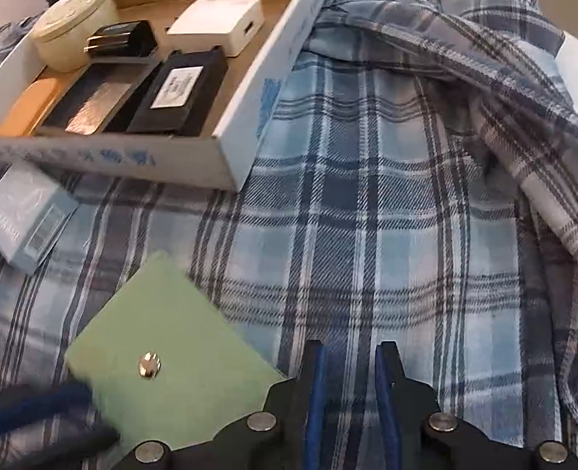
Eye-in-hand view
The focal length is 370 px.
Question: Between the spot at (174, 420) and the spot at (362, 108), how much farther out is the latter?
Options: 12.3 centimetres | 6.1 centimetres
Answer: 6.1 centimetres

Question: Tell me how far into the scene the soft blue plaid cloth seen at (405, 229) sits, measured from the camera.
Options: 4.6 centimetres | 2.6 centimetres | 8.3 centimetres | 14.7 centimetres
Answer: 14.7 centimetres

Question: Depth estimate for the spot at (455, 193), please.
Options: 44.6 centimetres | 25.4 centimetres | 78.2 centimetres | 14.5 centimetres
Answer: 14.5 centimetres

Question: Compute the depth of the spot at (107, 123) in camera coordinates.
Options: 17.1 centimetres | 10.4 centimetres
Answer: 17.1 centimetres

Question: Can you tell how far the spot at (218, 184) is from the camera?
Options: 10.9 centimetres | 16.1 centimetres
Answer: 16.1 centimetres

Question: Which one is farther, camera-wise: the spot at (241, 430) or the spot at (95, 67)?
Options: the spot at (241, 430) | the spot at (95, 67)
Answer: the spot at (95, 67)

